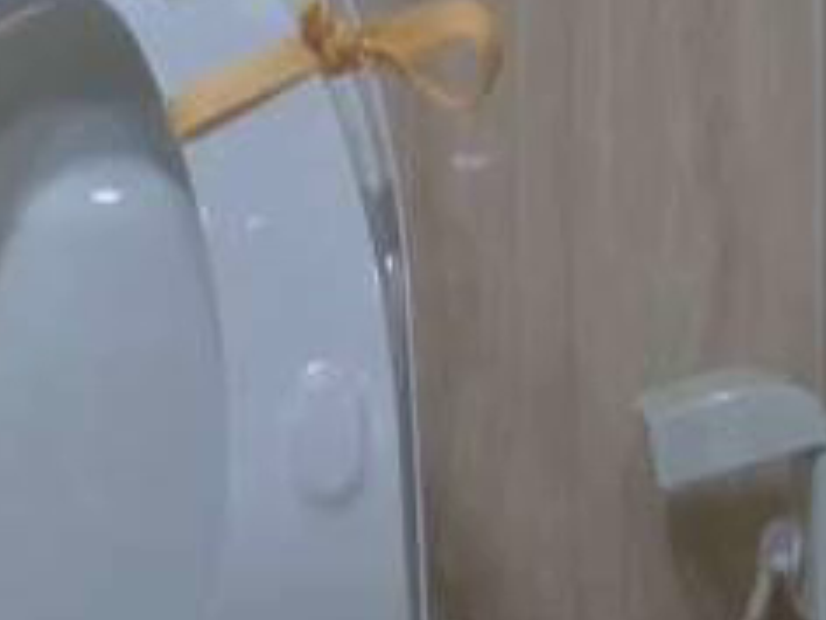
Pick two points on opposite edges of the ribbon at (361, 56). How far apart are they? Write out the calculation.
Real size ≈ 14.4 cm
Edges: (210, 72), (502, 42)
Size in the image = √((502 − 210)² + (72 − 42)²) = 294 px
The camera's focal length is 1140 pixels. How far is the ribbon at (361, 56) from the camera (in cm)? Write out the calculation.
Depth = focal length × real size ÷ size in the image = 1140 × 14.4 ÷ 294 = 55.8 cm
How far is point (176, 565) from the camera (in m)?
0.59
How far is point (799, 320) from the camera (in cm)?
85.3
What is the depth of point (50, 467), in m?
0.60
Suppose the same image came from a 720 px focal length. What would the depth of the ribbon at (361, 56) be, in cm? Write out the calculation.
Depth = focal length × real size ÷ size in the image = 720 × 14.4 ÷ 294 = 35.3 cm
